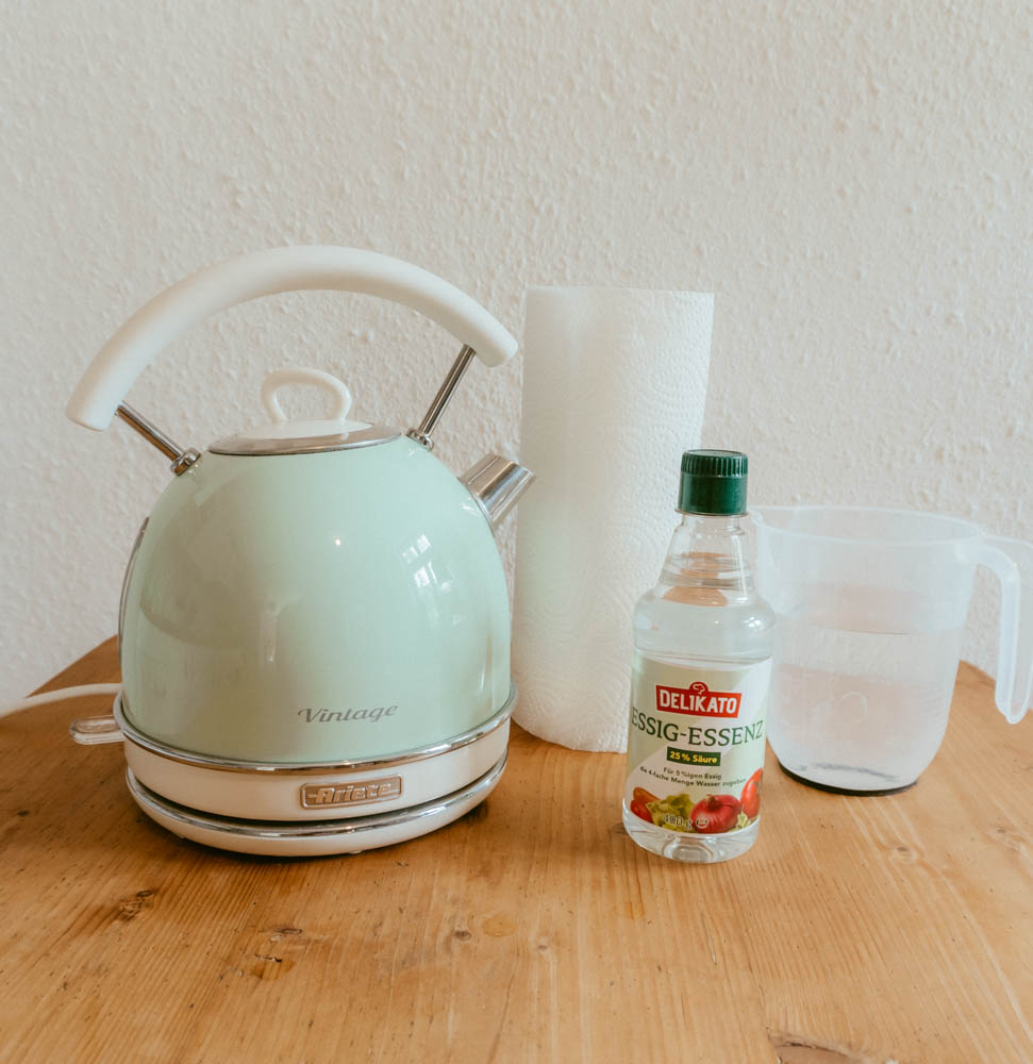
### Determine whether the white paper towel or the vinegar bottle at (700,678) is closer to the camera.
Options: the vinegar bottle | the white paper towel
the vinegar bottle

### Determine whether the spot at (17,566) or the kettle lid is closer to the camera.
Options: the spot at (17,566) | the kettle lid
the kettle lid

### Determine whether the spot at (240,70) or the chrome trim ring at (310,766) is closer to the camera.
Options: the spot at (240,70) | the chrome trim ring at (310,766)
the chrome trim ring at (310,766)

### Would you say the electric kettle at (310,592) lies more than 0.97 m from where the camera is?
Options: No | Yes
No

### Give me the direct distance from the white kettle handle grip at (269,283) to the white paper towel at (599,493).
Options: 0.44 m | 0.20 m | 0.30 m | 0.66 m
0.20 m

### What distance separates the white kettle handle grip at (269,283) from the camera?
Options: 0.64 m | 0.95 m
0.64 m

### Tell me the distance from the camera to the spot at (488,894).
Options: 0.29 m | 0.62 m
0.62 m

